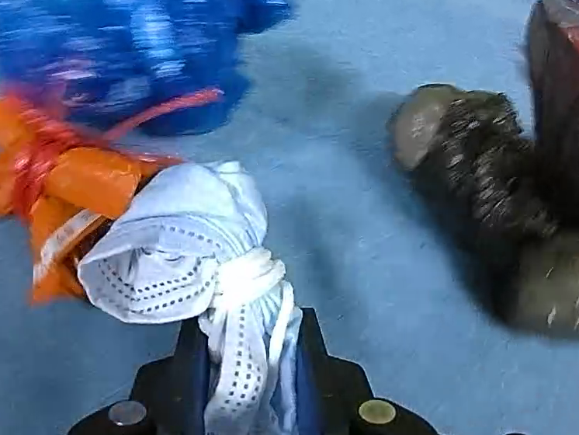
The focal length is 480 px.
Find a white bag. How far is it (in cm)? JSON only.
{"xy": [168, 259], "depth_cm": 10.5}
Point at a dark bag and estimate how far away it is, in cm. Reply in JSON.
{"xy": [556, 196], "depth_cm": 14.3}
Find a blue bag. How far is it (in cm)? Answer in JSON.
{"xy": [121, 33], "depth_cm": 13.2}
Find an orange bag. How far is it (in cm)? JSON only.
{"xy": [43, 181], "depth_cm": 12.2}
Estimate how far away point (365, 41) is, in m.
0.236
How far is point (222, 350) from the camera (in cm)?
10.0
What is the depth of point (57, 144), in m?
0.124
